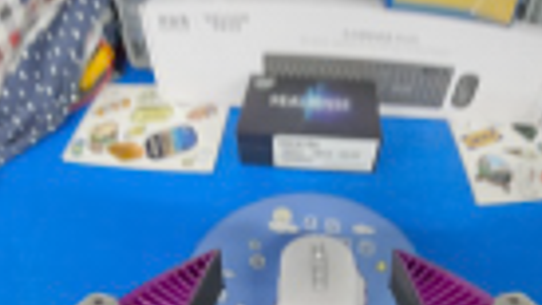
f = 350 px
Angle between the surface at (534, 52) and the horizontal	89°
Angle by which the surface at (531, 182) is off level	0°
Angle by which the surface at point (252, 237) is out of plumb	89°
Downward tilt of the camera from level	49°
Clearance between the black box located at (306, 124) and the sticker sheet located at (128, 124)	3.4 centimetres
